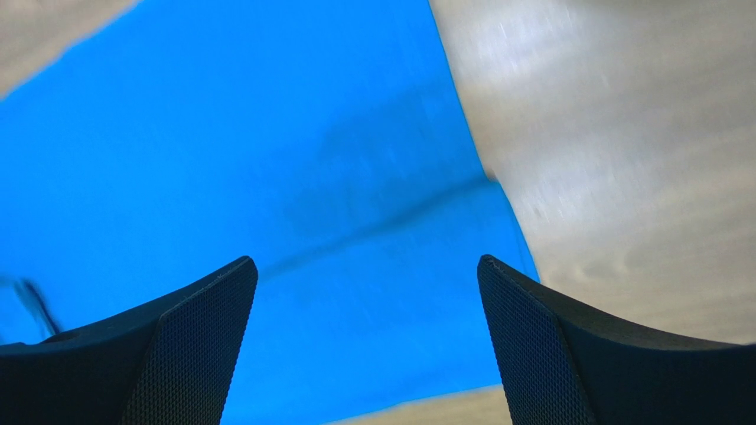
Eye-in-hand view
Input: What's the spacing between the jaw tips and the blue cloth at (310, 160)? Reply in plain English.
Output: Distance is 11.6 cm.
